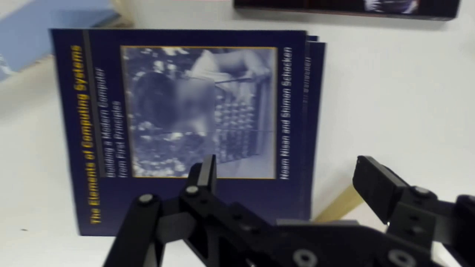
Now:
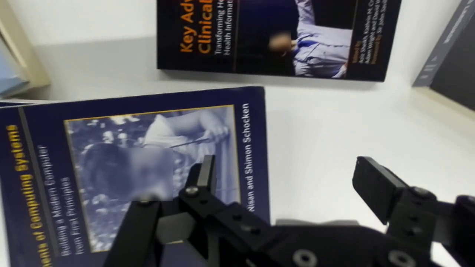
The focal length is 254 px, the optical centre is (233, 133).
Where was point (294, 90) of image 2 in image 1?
[362, 30]
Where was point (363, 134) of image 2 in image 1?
[430, 75]
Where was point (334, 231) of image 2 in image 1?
on the gripper
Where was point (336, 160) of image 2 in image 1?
[402, 102]
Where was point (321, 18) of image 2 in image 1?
out of view
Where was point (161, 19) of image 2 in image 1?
out of view
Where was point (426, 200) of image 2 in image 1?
on the gripper
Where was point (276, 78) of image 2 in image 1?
[344, 18]
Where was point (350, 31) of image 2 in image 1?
out of view
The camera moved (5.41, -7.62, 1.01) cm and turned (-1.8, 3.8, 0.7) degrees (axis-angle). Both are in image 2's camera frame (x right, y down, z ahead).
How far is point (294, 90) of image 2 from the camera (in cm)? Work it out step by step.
Match in image 1: (362, 30)
Lens distortion: small
Corrected for the turn = (362, 30) rotated by (1.8, -3.8, -0.7) degrees = (342, 22)
Disparity in y = 22 - 90 = -68 px
Pixels from centre = 22 - 133 = -111 px
Depth = (focal length * move down - pixels from centre * move ahead) / disparity = (254 * (-7.62) - (-111) * 1.01) / (-68) = (-1935.48 - (-112.11)) / (-68) = -1823.37 / (-68) = 26.8 cm
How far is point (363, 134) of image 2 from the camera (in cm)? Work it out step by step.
Match in image 1: (430, 75)
Lens distortion: small
Corrected for the turn = (430, 75) rotated by (1.8, -3.8, -0.7) degrees = (405, 67)
Disparity in y = 67 - 134 = -67 px
Pixels from centre = 67 - 133 = -66 px
Depth = (focal length * move down - pixels from centre * move ahead) / disparity = (254 * (-7.62) - (-66) * 1.01) / (-67) = (-1935.48 - (-66.66)) / (-67) = -1868.82 / (-67) = 27.9 cm
